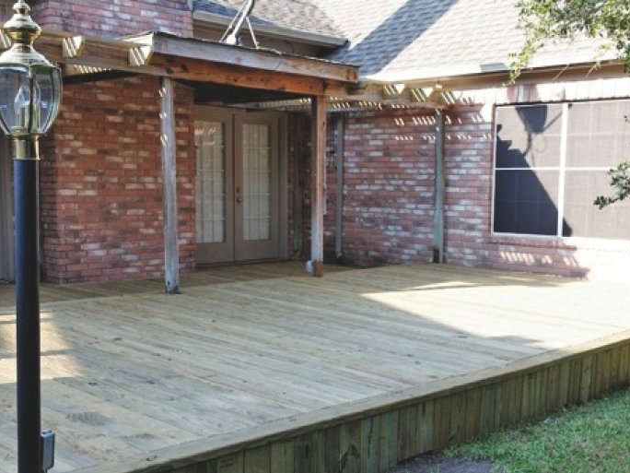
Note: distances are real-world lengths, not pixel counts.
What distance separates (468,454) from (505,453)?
0.20 metres

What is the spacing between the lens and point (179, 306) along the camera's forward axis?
641cm

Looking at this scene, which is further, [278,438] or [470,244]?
[470,244]

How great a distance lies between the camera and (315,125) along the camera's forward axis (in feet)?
26.9

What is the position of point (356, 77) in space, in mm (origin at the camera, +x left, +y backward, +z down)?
(-460, -8066, -1736)

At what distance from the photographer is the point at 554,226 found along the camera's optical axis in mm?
8478

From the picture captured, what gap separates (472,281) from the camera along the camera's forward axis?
8.07 metres

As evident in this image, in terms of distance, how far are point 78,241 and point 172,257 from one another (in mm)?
1418

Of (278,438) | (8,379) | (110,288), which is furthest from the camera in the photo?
(110,288)

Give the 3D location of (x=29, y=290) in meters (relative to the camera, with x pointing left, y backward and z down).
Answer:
(0.91, -2.38, 0.17)

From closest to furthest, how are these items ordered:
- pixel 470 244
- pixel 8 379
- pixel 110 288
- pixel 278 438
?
pixel 278 438, pixel 8 379, pixel 110 288, pixel 470 244

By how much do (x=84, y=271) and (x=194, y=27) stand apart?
3369mm

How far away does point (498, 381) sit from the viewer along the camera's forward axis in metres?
4.23

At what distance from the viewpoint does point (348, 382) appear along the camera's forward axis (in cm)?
405

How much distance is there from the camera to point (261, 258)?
10.6m

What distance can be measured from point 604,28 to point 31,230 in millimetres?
4435

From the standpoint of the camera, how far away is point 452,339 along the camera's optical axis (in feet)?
17.0

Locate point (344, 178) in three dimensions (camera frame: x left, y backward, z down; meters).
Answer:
(-0.43, -10.58, -0.83)

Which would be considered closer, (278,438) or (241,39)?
(278,438)

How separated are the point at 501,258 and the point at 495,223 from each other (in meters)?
0.44

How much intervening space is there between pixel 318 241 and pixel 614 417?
4.22 metres

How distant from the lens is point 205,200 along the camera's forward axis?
32.2 ft
